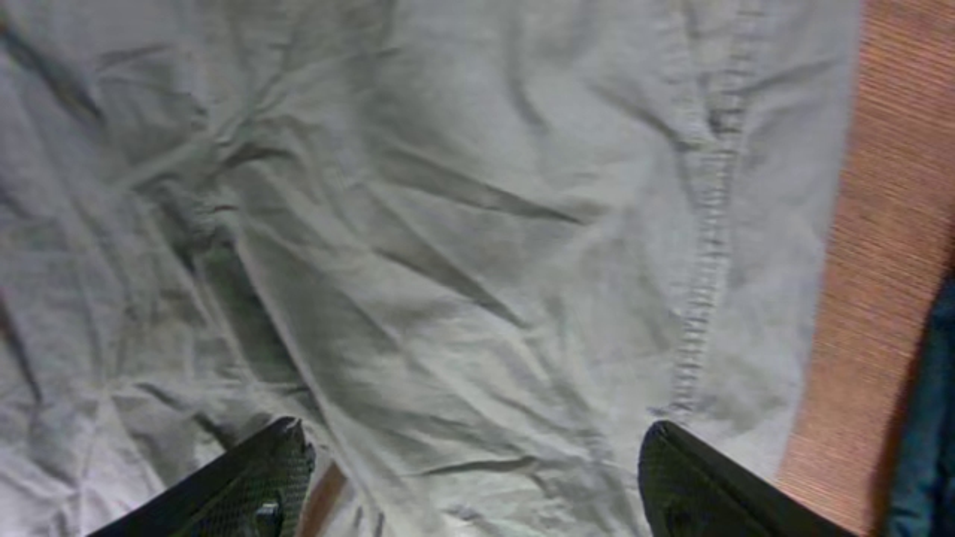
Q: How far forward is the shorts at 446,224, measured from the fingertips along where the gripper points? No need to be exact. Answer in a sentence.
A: The approach-axis offset between the TCP and the shorts at 446,224 is 7 inches.
